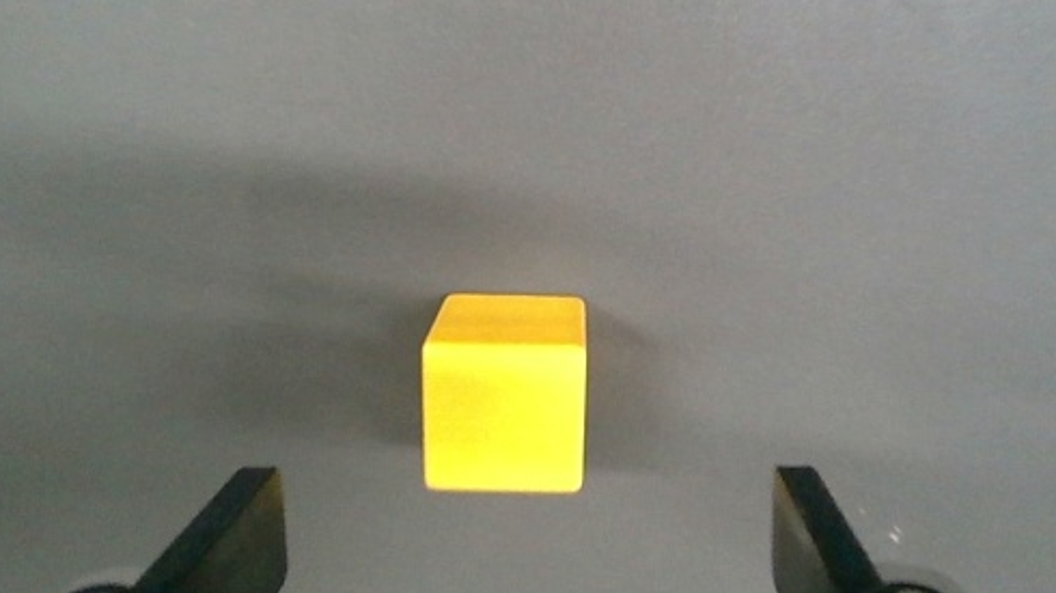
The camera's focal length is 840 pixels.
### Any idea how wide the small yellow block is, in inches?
1.9 inches

